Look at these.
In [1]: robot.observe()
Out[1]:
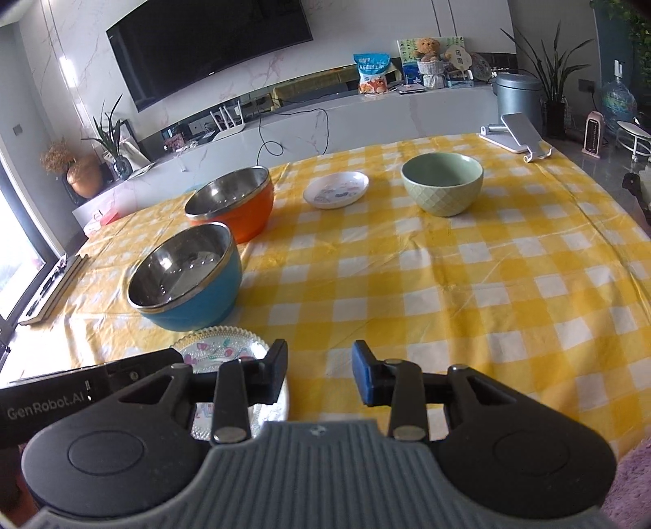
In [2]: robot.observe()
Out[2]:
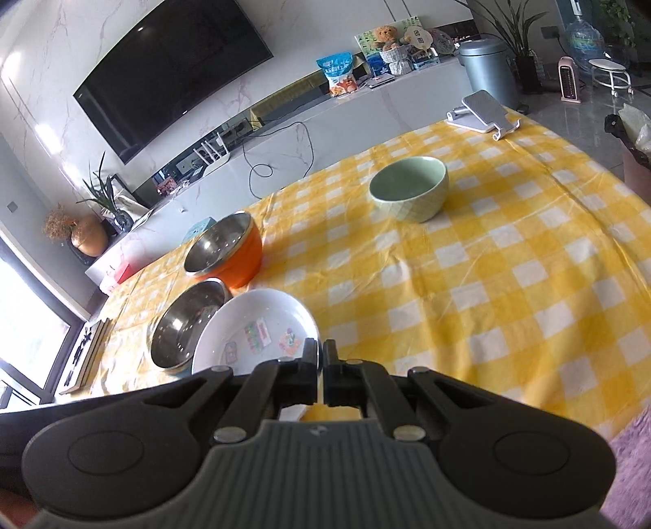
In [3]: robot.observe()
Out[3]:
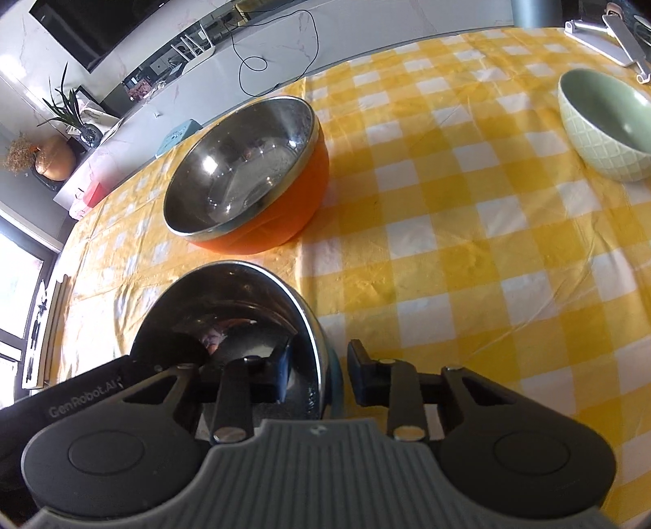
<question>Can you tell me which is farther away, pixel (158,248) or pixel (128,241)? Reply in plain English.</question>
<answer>It would be pixel (128,241).</answer>
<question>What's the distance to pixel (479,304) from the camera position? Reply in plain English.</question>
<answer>It's 149 mm away.</answer>
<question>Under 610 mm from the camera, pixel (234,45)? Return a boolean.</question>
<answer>False</answer>
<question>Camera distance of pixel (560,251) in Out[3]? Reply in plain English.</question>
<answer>Around 138 mm.</answer>
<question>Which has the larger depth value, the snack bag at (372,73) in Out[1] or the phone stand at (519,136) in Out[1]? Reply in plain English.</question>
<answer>The snack bag is the farther one.</answer>
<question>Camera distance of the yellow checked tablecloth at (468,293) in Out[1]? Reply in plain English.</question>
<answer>Around 238 mm.</answer>
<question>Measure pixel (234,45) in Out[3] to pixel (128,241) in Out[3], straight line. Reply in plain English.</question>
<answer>I get 1143 mm.</answer>
